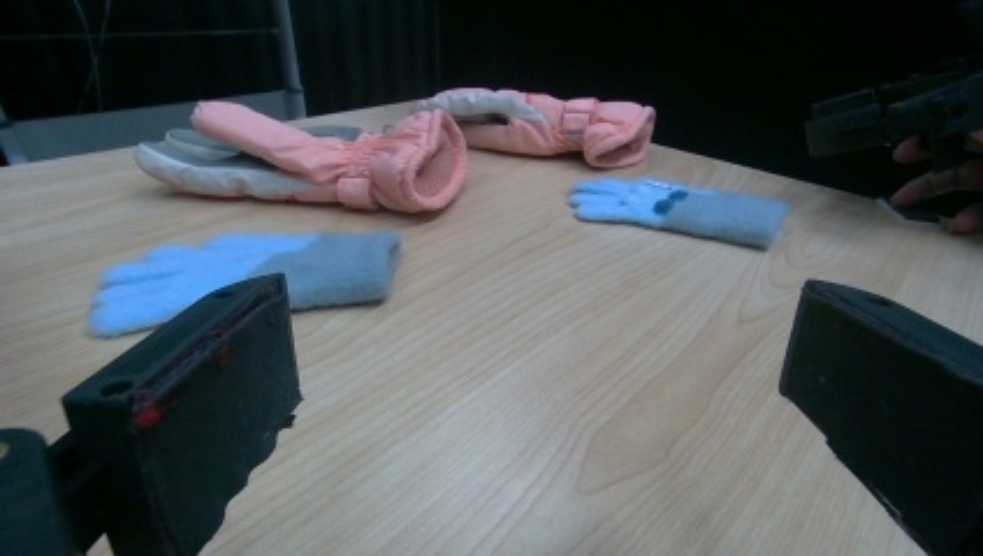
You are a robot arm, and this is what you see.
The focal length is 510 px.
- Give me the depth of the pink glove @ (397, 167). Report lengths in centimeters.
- Approximately 29.1 cm
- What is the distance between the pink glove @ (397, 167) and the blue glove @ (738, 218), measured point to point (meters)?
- Approximately 0.207 m
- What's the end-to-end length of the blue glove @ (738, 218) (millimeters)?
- Approximately 134 mm
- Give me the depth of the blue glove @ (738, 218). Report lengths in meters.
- Approximately 0.305 m
